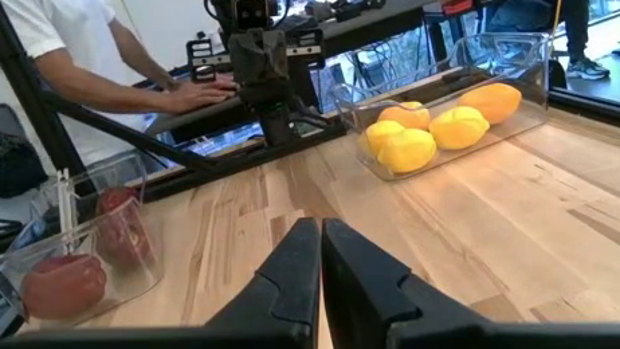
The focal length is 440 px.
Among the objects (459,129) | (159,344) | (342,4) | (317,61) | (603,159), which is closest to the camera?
(159,344)

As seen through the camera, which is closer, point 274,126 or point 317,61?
point 317,61

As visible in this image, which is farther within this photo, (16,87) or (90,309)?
(16,87)

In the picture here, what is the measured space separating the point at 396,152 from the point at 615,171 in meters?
0.22

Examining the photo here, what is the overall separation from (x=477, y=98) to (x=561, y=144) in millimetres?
120

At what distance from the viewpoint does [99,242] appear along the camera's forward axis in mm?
460

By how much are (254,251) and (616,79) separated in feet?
9.61

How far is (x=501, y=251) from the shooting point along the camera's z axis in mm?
373

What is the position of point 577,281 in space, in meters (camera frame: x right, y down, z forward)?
(0.189, 0.075, 0.320)

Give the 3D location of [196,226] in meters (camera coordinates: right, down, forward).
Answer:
(-0.161, 0.073, 0.609)

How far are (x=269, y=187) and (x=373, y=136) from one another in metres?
0.18

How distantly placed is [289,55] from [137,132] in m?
0.31

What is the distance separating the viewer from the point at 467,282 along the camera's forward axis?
0.35 m

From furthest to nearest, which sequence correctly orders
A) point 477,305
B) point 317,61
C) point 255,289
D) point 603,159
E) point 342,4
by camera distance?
1. point 342,4
2. point 317,61
3. point 603,159
4. point 477,305
5. point 255,289

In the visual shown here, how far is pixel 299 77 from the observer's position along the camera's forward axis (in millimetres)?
1047

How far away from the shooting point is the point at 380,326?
0.06m

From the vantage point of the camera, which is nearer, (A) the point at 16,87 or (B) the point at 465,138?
(B) the point at 465,138

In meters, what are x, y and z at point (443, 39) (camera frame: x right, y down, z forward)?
(0.707, -0.721, 2.339)

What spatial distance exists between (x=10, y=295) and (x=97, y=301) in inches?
3.78

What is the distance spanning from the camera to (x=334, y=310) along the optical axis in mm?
91

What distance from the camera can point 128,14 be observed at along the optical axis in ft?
9.74

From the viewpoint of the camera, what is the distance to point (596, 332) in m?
0.04

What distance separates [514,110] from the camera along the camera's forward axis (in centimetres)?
58.0
